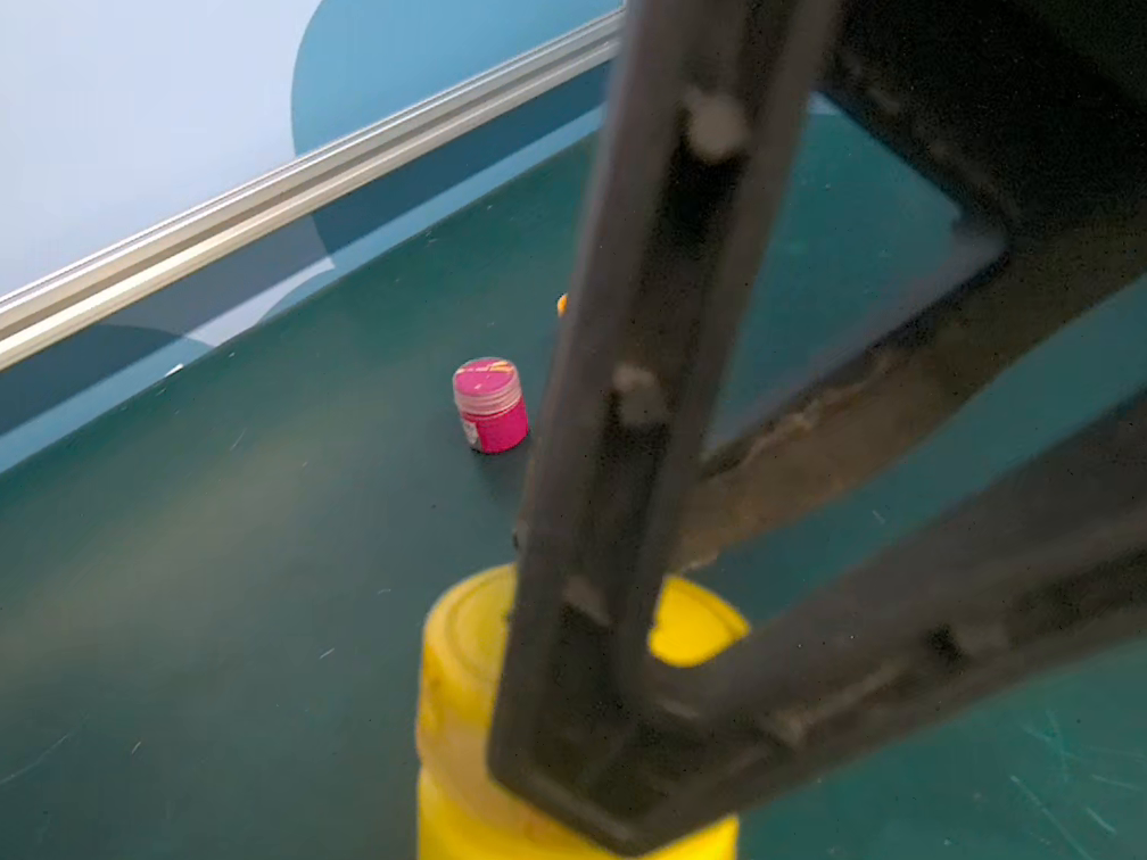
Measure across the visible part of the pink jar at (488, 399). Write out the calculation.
Actual size ≈ 4.3 cm
Edges: (479, 360), (502, 450)
Size in the image = √((502 − 479)² + (450 − 360)²) = 93 px
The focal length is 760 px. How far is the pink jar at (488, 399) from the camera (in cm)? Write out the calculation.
Depth = focal length × actual size ÷ size in the image = 760 × 4.3 ÷ 93 = 35.1 cm
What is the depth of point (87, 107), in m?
0.475
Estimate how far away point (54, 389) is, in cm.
48.7
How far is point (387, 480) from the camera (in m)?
0.380
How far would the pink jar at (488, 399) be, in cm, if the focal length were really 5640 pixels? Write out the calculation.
Depth = focal length × actual size ÷ size in the image = 5640 × 4.3 ÷ 93 = 260.8 cm
